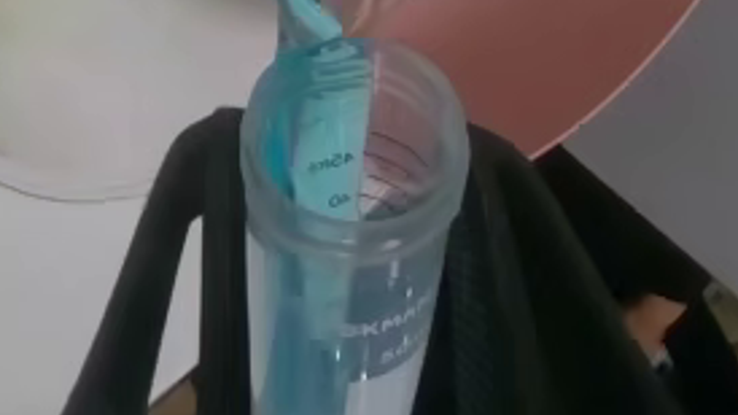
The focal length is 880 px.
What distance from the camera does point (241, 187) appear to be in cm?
11.2

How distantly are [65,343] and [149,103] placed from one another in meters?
0.116

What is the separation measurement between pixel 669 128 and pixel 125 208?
1.208ft

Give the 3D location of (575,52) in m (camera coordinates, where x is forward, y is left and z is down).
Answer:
(0.295, -0.067, -0.051)

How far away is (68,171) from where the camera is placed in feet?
0.878

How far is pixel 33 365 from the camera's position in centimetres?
32.9

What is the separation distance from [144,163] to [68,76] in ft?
0.172

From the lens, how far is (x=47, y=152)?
0.256 m

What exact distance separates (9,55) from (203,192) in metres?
0.141

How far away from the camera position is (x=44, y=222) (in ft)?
0.911

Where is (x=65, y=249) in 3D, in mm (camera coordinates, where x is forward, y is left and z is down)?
(293, 105, 15)

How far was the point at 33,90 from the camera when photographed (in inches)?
9.33

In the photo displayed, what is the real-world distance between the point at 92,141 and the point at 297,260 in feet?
0.573

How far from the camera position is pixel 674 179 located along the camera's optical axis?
1.878ft

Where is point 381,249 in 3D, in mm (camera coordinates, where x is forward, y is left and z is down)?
(110, -1, 5)

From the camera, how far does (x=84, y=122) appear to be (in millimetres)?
258

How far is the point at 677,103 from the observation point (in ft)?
1.749
